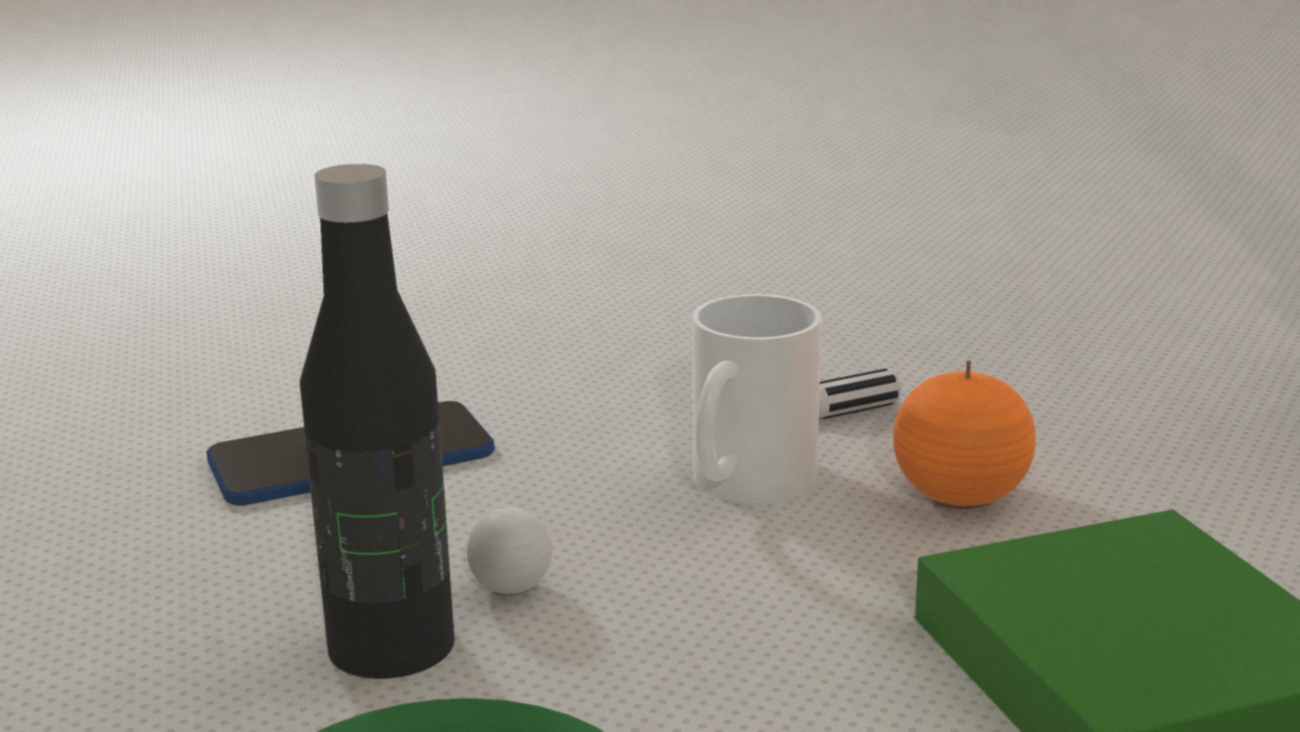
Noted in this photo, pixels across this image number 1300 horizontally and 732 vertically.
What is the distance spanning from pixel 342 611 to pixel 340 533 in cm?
4.1

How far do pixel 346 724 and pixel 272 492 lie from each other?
0.261 meters

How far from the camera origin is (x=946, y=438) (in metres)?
0.861

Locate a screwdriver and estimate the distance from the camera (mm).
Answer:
(858,393), 1006 mm

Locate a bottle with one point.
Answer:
(373, 447)

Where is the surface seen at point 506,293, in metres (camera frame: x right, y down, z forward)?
(-0.109, -0.055, 1.233)

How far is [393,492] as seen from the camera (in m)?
0.714

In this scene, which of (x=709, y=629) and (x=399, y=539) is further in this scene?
(x=709, y=629)

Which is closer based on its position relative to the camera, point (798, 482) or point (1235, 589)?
point (1235, 589)

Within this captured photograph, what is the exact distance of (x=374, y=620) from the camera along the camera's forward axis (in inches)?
28.98

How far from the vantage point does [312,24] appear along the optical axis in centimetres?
227.7

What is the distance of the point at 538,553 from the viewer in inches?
31.47

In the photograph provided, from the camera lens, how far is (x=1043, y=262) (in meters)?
1.280

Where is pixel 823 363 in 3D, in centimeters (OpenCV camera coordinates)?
(11.6, -0.2, 109.3)

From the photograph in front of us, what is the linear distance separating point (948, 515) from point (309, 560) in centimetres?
34.3

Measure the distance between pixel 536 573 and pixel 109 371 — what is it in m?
0.441

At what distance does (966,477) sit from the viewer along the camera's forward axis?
86.2 cm

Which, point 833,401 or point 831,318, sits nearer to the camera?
point 833,401

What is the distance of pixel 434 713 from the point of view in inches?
27.15
